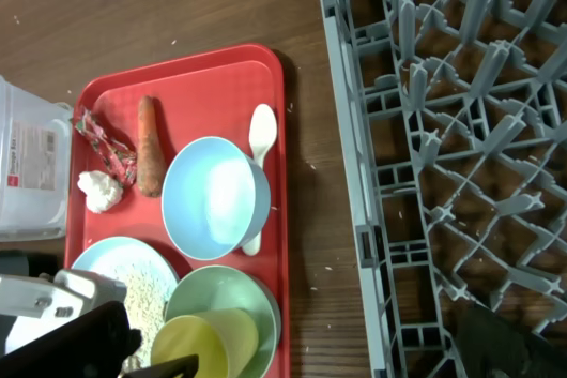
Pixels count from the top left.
Query: With col = 1 - int(2 * x / width), which index would the orange carrot get, column 1 or column 0?
Result: Column 1
Query: If someone looks at a mirrored copy of this photo, which side, left or right, should they search for the orange carrot?
Result: Right
